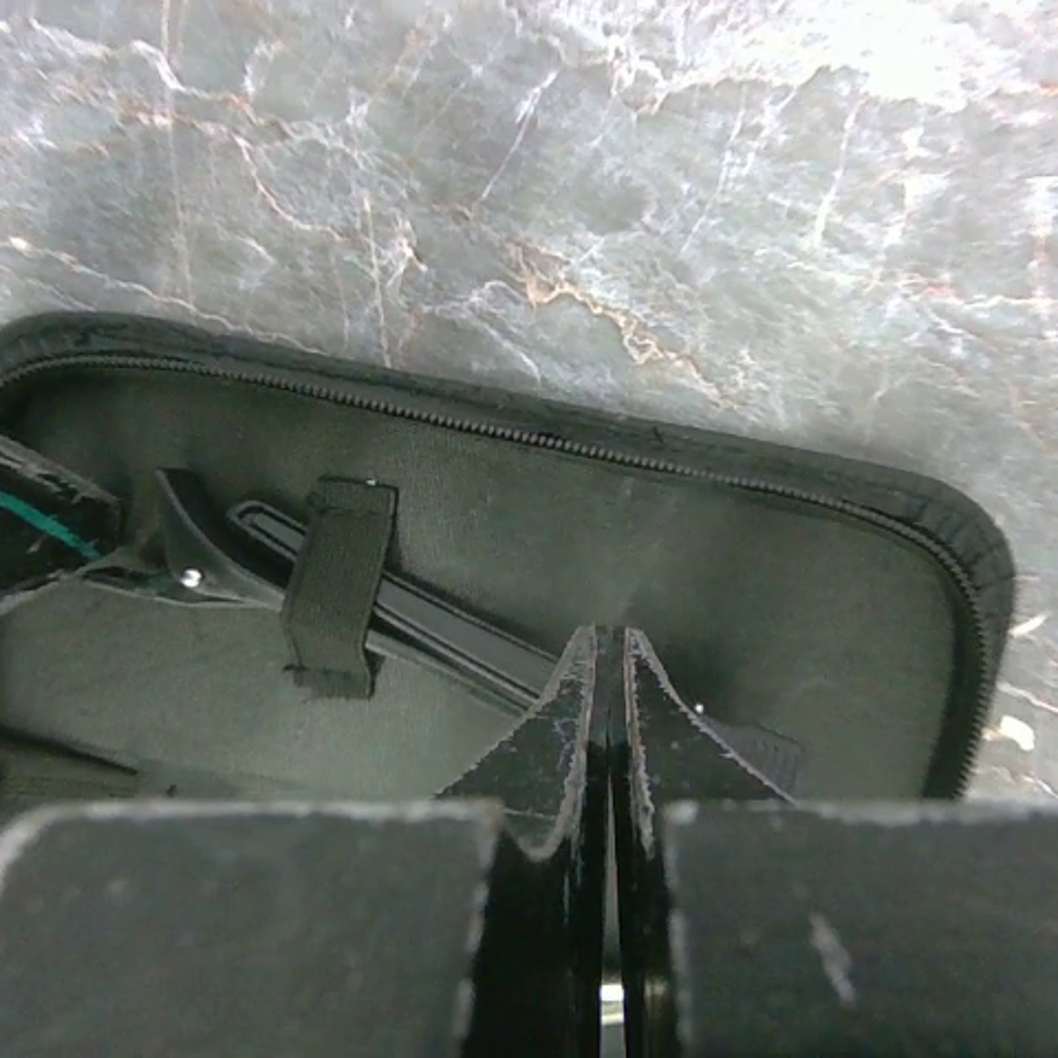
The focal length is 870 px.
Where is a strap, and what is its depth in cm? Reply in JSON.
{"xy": [342, 560], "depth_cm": 16.9}
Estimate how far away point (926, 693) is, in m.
0.181
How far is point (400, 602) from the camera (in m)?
0.171
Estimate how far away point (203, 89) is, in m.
0.171
